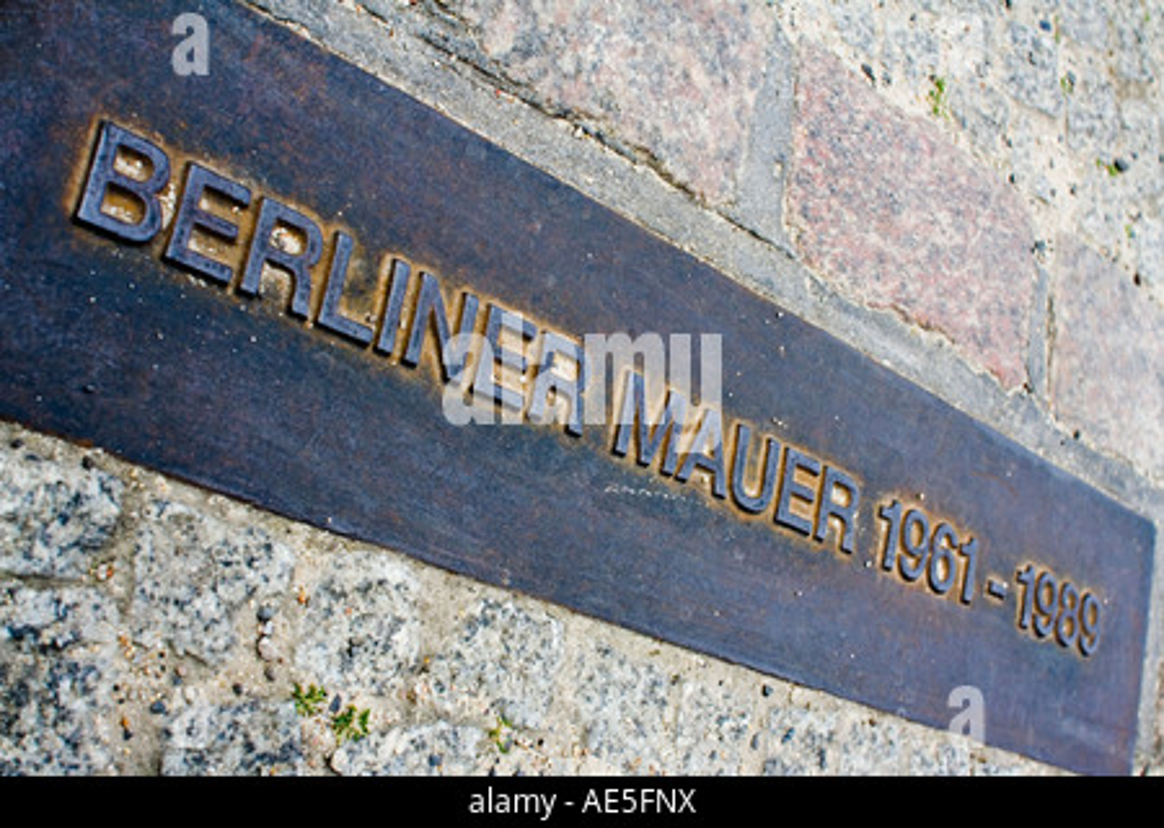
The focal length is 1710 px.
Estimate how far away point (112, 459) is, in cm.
76.4
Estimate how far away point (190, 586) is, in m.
0.774
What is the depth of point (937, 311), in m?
1.087
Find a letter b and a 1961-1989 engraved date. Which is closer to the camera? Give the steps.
Letter b: pixel (125, 185), depth ≈ 77.3 cm
1961-1989 engraved date: pixel (960, 578), depth ≈ 106.9 cm
Depths: 77.3 < 106.9
Closer: letter b
